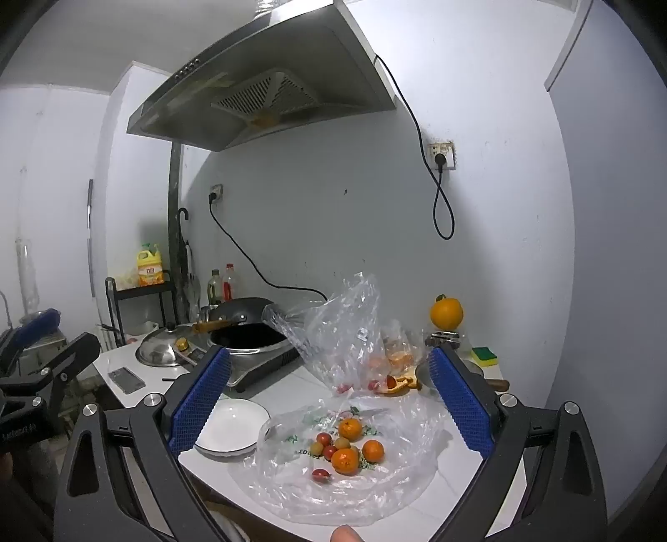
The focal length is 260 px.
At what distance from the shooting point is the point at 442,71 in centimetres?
63.5

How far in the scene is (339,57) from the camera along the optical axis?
0.470 metres

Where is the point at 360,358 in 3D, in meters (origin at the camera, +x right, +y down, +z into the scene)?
(0.072, 0.203, 0.581)

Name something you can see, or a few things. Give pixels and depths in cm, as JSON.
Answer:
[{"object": "fruits", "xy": [343, 454], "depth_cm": 33.4}, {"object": "bag", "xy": [291, 479], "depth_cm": 31.0}, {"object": "plate", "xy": [234, 425], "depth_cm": 43.8}]

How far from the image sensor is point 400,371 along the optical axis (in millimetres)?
615

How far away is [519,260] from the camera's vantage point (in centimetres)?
63.2

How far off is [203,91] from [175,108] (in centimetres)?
12.8

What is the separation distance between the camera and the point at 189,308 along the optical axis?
1245 millimetres

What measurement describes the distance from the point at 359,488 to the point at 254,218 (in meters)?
1.001

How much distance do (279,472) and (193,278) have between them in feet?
3.756

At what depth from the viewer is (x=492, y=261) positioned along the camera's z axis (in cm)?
67.3

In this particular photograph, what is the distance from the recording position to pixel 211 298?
1.069 metres

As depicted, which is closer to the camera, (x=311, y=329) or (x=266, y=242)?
(x=311, y=329)

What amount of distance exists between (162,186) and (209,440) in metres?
1.406

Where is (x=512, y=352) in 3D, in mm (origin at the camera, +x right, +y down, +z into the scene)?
(603, 262, 659)

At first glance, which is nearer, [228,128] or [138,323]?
[228,128]

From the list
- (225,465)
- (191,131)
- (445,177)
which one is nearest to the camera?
(225,465)

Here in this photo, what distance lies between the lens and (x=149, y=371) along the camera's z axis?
613mm
